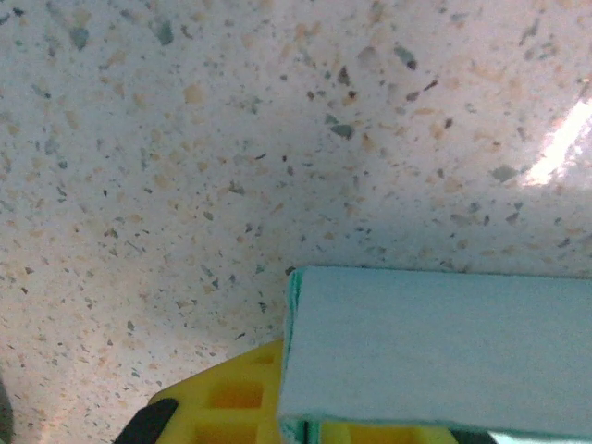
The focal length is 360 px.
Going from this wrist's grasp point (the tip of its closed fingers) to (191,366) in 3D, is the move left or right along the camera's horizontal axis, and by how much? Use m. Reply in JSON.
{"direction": "left", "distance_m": 0.033}

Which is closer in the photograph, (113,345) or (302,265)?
(302,265)

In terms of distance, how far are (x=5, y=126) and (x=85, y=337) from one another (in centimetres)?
6.3

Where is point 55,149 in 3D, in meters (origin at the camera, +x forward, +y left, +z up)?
(0.080, 0.054, 0.017)

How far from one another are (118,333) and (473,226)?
0.325 feet

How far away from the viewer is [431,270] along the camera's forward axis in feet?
0.260

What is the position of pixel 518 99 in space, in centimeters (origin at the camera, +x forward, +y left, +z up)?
(6.1, -3.8, 2.2)

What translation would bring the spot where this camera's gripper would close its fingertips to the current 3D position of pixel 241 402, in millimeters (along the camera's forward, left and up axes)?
(-20, 13, -1)

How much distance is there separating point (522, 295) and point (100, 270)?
0.327 ft

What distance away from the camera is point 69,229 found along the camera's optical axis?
9.0 centimetres

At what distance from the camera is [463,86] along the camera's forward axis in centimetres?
6.2

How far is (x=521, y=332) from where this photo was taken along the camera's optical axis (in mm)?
64

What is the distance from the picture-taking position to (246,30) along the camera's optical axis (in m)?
0.063

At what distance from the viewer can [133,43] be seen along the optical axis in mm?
67

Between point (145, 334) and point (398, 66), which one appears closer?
point (398, 66)

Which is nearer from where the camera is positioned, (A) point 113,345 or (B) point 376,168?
(B) point 376,168

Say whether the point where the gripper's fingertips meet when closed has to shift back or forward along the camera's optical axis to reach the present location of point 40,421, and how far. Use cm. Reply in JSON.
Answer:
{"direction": "forward", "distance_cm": 4.3}

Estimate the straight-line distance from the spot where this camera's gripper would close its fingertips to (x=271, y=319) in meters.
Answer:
0.013

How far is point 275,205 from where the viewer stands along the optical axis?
7.8cm

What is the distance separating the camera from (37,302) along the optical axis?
105 mm

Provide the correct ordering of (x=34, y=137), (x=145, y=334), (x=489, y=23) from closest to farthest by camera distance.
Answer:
(x=489, y=23)
(x=34, y=137)
(x=145, y=334)

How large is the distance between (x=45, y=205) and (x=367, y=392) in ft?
0.279

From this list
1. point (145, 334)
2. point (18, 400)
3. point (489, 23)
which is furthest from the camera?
point (18, 400)

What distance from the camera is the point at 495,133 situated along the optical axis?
0.064m

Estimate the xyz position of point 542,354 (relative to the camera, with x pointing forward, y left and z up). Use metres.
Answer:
(0.060, -0.041, -0.022)

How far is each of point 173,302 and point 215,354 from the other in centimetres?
2.0
